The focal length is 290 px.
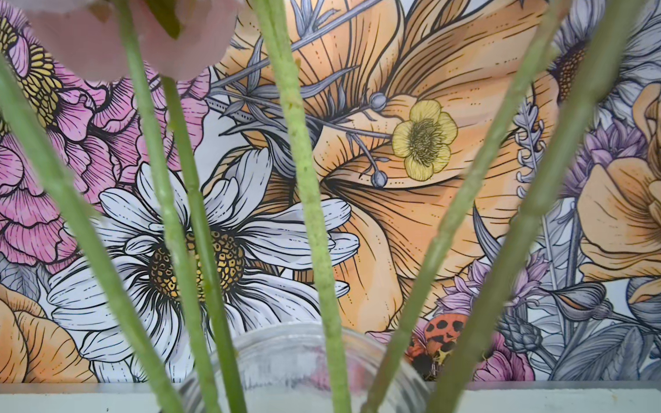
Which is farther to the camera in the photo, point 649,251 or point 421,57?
point 649,251

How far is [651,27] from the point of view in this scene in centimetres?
28.1

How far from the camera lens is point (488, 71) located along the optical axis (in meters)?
0.277

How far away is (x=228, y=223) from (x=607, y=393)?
0.440m

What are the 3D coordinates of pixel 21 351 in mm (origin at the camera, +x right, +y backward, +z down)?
(-364, -301, 159)

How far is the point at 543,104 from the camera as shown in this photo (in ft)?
0.944

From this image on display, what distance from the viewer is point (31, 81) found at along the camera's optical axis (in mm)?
243

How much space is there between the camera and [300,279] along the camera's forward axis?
30.8 centimetres

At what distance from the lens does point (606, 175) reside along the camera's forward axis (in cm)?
30.9

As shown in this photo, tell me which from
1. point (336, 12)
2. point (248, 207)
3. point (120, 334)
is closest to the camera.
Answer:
point (336, 12)

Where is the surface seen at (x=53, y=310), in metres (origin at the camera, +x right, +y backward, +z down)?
(-0.310, -0.292, 0.108)

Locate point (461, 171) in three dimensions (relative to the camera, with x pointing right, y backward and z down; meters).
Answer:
(0.123, -0.296, -0.030)

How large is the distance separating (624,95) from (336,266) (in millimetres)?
293

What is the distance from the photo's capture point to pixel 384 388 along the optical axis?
78 millimetres

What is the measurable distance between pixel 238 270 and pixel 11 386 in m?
0.313

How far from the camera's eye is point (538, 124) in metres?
0.292

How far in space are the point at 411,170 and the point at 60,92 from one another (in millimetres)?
325

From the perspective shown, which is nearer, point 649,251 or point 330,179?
point 330,179

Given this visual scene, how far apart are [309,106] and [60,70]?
220mm

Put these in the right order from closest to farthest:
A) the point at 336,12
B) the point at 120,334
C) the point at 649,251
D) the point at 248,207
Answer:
the point at 336,12 → the point at 248,207 → the point at 120,334 → the point at 649,251

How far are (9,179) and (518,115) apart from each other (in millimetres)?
482

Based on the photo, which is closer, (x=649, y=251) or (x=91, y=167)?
(x=91, y=167)

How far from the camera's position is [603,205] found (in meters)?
0.317
